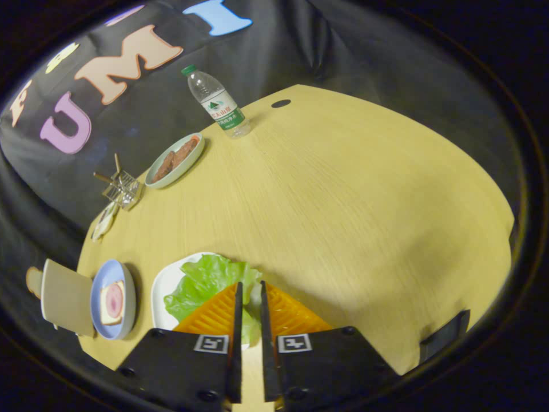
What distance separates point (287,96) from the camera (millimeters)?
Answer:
506
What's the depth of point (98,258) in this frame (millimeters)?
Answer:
379
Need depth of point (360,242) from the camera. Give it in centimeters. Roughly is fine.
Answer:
17
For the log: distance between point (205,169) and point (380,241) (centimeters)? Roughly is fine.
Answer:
37
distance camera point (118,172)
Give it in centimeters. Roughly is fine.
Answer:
41
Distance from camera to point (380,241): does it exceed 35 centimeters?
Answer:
No.
